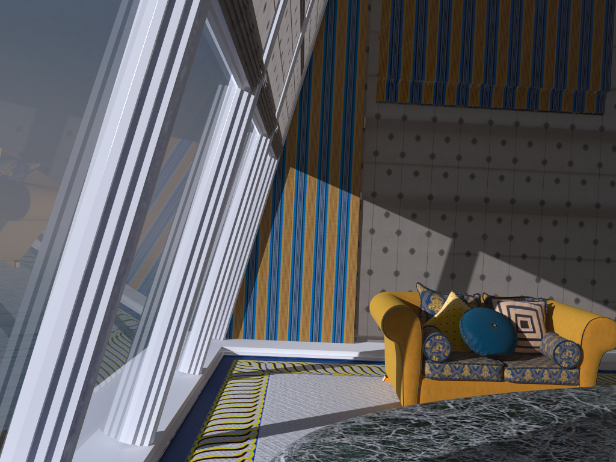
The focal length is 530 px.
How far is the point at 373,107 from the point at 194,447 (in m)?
4.24

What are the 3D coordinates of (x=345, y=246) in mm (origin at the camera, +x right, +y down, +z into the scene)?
(300, 111, 6140)

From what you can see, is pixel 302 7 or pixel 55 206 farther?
pixel 55 206

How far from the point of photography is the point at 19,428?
3.67 metres

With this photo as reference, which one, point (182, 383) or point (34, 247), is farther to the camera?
point (34, 247)

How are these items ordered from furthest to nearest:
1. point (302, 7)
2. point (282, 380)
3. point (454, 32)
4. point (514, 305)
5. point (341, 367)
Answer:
point (454, 32)
point (341, 367)
point (282, 380)
point (514, 305)
point (302, 7)

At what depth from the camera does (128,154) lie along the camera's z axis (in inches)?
61.6

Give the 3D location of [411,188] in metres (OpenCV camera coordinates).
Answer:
(1.06, -0.56, 6.19)

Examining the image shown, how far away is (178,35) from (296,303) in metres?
4.76

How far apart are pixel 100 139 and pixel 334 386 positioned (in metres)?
2.81

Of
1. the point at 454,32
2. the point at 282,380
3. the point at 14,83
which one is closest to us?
the point at 282,380

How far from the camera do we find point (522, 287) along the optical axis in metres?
6.25

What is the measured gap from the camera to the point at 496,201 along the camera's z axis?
6223 mm

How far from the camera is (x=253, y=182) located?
459 centimetres

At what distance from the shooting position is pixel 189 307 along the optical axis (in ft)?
10.1

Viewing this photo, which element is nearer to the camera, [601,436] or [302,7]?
[601,436]

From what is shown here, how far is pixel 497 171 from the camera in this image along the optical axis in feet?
20.4

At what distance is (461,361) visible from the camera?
4102mm

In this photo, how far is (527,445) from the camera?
851 mm

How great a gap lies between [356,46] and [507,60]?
1.72 meters

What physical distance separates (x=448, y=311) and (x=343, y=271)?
1906mm

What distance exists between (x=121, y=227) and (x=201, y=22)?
660 mm

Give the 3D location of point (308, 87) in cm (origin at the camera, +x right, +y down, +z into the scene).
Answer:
(-13, -170, 610)
